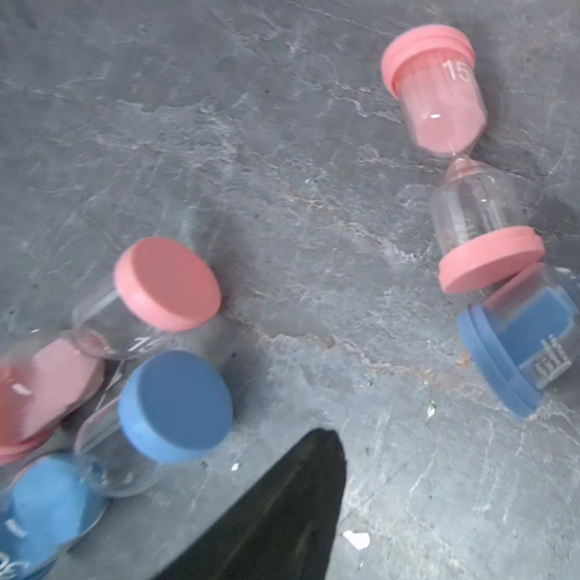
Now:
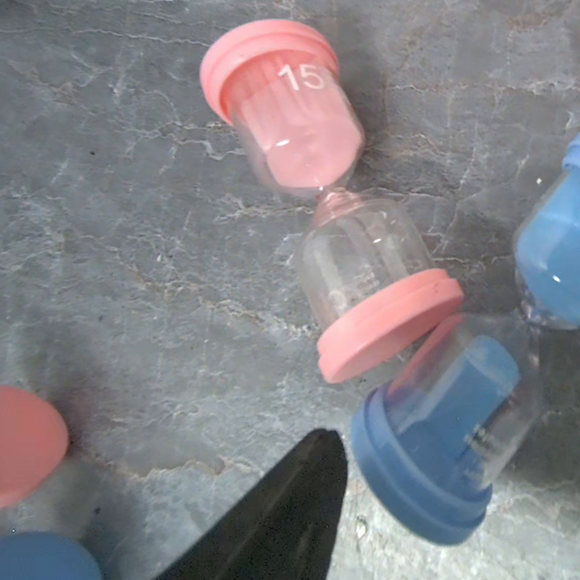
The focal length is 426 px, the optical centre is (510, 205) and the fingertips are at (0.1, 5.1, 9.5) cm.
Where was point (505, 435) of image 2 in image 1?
[569, 350]
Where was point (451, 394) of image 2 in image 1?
[533, 312]
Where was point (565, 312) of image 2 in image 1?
out of view
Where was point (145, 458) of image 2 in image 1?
[275, 325]
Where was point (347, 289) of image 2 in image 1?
[469, 226]
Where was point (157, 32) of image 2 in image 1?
[330, 10]
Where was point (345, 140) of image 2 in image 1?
[474, 123]
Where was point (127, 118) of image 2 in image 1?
[298, 70]
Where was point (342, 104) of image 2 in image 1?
[477, 95]
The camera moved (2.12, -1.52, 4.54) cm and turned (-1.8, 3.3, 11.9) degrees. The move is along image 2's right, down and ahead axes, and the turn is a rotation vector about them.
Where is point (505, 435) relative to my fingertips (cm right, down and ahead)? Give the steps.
Same point in image 1: (569, 350)
Lens distortion: small
Without the rotation = (569, 350) rotated by (1.8, -3.3, -11.9) degrees = (571, 322)
Shift in y = 322 - 435 = -113 px
Pixels from centre = 322 - 205 = 117 px
Depth = (focal length * move down - pixels from centre * move ahead) / shift = (426 * (-1.52) - 117 * 4.54) / (-113) = (-647.52 - 531.18) / (-113) = -1178.7 / (-113) = 10.4 cm
Right of the camera ~ -0.1 cm
Down from the camera ~ 5.2 cm
Offset = (right, down, depth) - fingertips = (-0.1, 5.2, 10.4) - (0.1, 5.1, 9.5) = (-0.2, 0.1, 0.9) cm
Would closing now pinch that exact spot? maybe
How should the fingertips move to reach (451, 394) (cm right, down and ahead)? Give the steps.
Same point in image 1: (533, 312)
Lens distortion: small
Without the rotation = (533, 312) rotated by (1.8, -3.3, -11.9) degrees = (529, 293)
Shift in y = 293 - 394 = -101 px
Pixels from centre = 293 - 205 = 88 px
Depth = (focal length * move down - pixels from centre * move ahead) / shift = (426 * (-1.52) - 88 * 4.54) / (-101) = (-647.52 - 399.52) / (-101) = -1047.04 / (-101) = 10.4 cm
Right of the camera ~ -1.5 cm
Down from the camera ~ 4.3 cm
Offset = (right, down, depth) - fingertips = (-1.5, 4.3, 10.4) - (0.1, 5.1, 9.5) = (-1.6, -0.8, 0.9) cm
Would closing now pinch that exact spot? maybe
